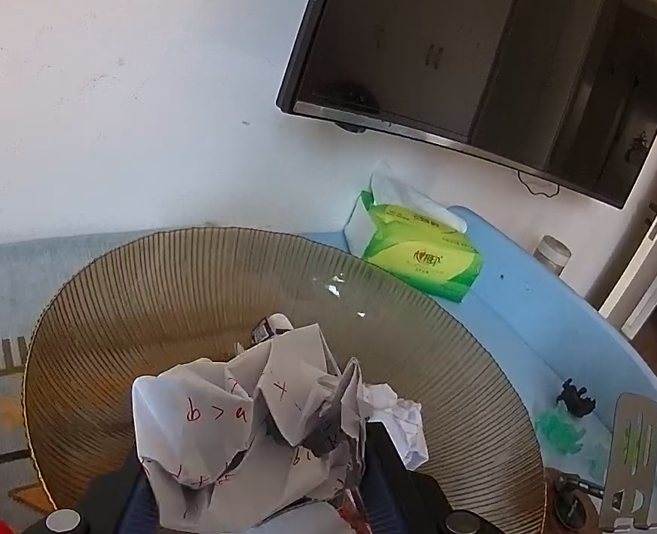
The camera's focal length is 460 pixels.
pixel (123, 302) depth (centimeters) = 23.8
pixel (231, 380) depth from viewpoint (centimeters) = 9.6
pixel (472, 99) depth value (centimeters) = 37.7
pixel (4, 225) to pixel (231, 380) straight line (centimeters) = 30.7
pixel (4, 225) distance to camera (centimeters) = 29.3
